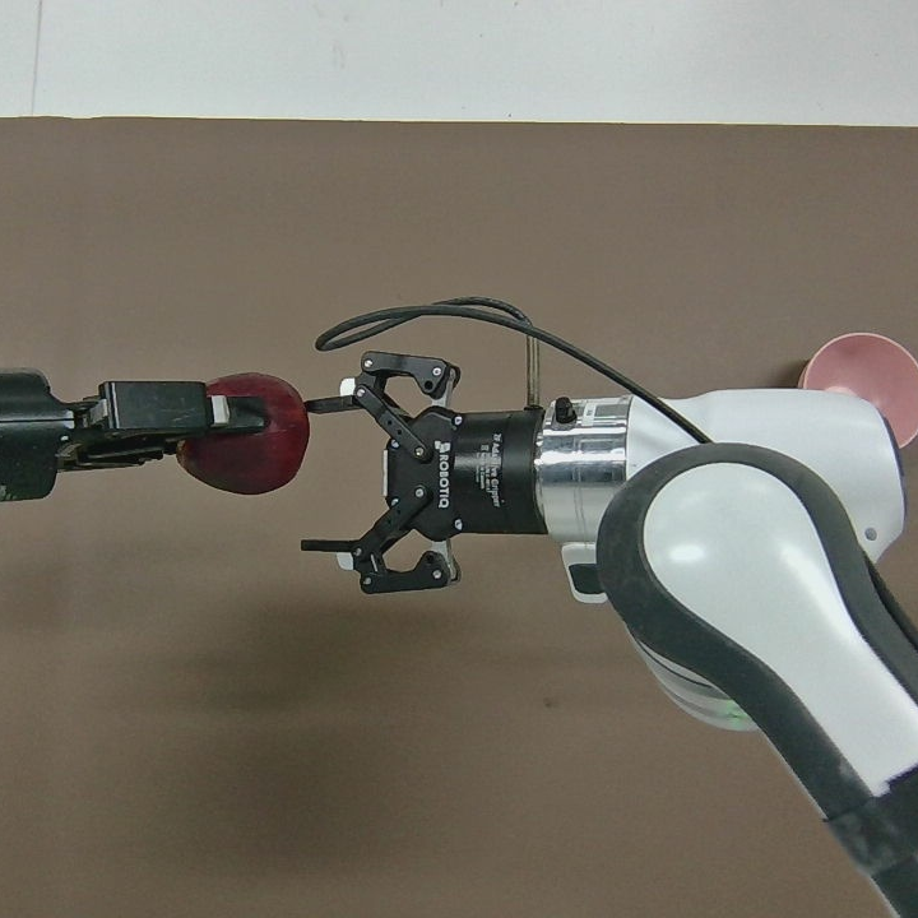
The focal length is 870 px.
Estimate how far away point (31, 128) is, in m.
0.922
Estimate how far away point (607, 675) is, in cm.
85.4
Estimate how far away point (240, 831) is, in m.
0.826
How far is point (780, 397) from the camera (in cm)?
45.9
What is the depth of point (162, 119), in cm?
92.9
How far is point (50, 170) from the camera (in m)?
0.923
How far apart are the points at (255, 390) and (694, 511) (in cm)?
30.0
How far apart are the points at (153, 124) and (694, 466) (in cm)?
77.3
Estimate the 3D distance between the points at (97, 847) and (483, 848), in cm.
36.5
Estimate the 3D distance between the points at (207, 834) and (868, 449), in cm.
67.6
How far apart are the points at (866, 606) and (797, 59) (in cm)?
83.4
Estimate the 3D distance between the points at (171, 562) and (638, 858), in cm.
53.1
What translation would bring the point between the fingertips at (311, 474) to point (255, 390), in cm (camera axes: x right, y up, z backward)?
-3.2, 5.4, 3.7
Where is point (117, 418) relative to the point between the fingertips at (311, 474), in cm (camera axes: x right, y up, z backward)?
-9.0, 3.2, 12.8
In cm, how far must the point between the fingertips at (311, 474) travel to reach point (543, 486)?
16.9
